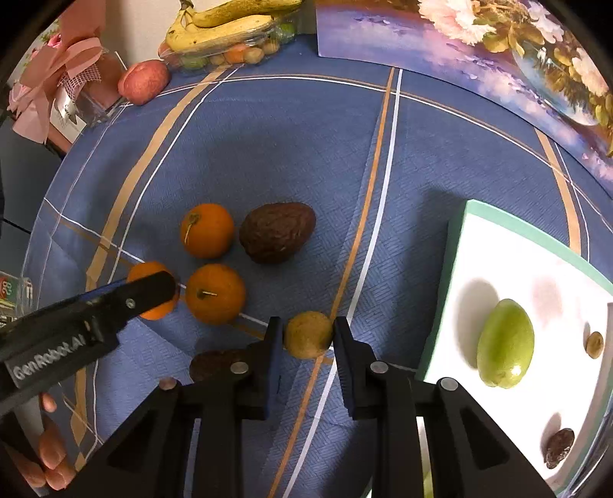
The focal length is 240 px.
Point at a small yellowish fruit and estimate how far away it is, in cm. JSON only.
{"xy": [308, 334], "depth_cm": 11.0}
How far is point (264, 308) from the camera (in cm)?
13.9
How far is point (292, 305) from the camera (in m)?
0.137
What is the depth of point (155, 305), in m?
0.113
